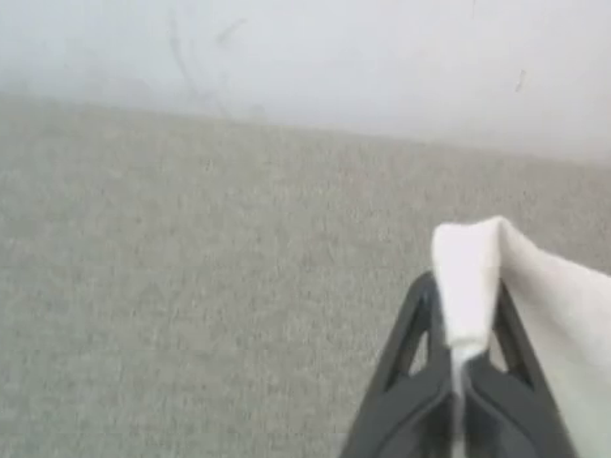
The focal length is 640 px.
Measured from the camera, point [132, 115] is 40 cm away.
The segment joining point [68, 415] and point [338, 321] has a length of 10 cm.
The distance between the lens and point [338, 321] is 28 cm.
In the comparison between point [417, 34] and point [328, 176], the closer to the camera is point [328, 176].
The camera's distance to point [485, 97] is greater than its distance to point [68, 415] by 27 cm.
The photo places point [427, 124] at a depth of 54 cm.
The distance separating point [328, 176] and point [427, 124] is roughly 21 cm.
